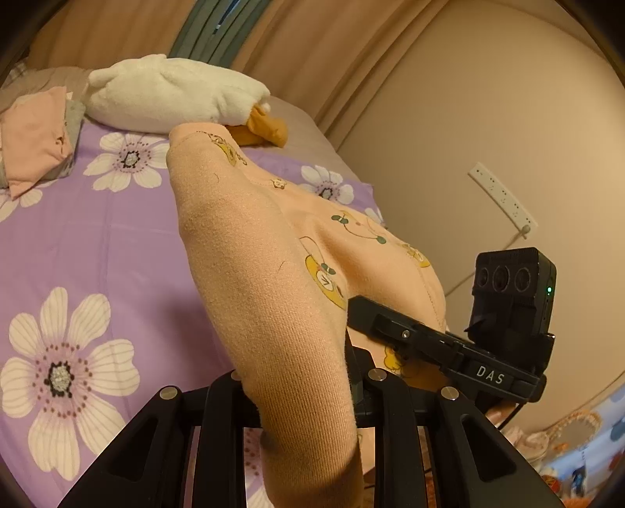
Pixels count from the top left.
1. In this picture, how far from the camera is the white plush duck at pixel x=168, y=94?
Looks like 39.4cm.
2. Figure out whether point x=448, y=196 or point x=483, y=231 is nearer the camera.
Point x=483, y=231.
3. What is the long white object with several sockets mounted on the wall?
It is a power strip.
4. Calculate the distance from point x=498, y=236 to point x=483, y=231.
Straight line: 8.6cm.
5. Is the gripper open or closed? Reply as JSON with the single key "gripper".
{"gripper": "closed"}
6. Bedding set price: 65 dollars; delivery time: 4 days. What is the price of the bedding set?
65 dollars
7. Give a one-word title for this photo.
Laundry
